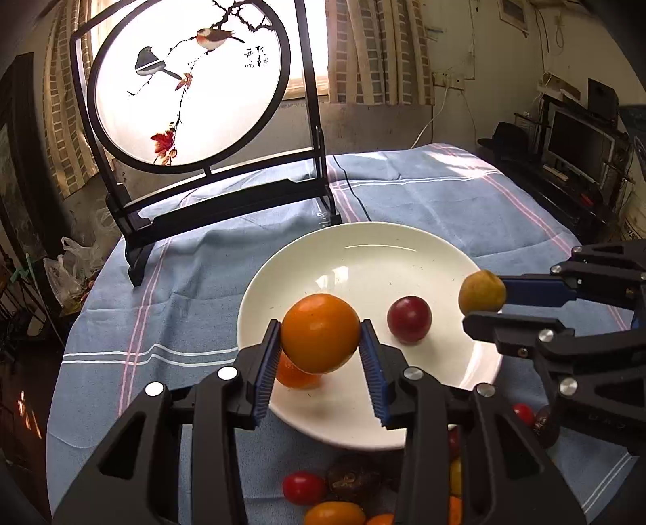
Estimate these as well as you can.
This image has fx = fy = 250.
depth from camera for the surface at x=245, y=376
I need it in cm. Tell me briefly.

The surface at x=245, y=376 is at a depth of 7.8 cm.

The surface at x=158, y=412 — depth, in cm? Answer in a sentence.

Looking through the camera, the surface at x=158, y=412 is about 5.3 cm away.

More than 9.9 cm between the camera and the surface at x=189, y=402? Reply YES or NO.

NO

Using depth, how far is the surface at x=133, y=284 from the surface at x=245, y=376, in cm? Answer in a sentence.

The direct distance between the surface at x=133, y=284 and the surface at x=245, y=376 works out to 36.6 cm.

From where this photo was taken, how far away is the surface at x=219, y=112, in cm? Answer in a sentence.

Along the camera's viewing axis, the surface at x=219, y=112 is 27.3 cm out.

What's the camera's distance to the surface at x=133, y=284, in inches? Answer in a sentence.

From the viewpoint of this photo, the surface at x=133, y=284 is 12.6 in away.

